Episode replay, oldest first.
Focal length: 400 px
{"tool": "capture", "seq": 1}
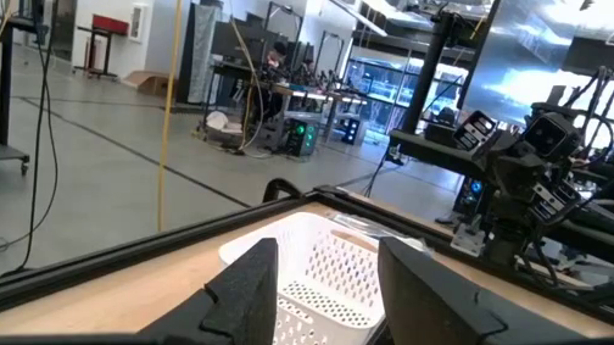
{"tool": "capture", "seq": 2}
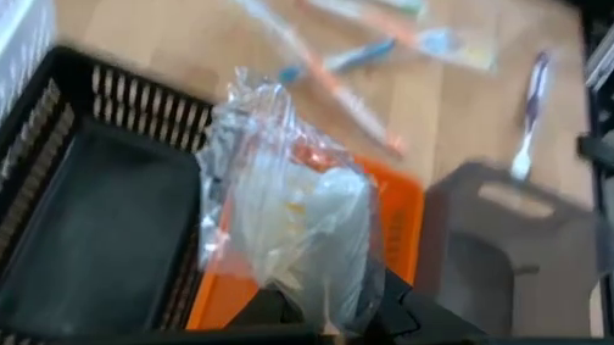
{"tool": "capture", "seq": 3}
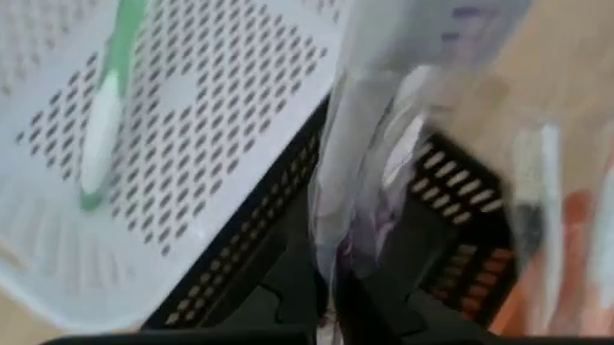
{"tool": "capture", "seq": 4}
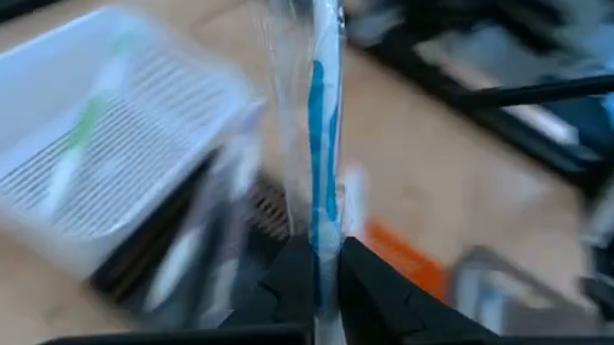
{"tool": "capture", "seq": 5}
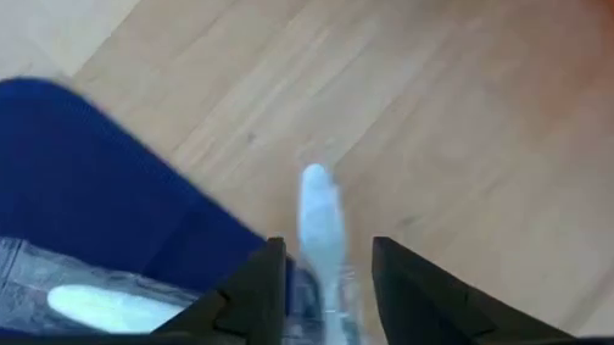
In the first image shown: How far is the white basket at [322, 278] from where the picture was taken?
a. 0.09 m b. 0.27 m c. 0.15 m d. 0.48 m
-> d. 0.48 m
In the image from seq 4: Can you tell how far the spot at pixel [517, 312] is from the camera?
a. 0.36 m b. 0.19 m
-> a. 0.36 m
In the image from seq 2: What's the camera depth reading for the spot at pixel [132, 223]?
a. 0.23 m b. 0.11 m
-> a. 0.23 m
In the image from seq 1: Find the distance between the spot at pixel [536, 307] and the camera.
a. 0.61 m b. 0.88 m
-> a. 0.61 m
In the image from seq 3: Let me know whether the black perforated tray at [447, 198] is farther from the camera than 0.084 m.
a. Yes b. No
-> a. Yes
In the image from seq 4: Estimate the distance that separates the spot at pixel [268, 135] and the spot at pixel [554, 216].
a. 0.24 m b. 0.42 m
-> b. 0.42 m
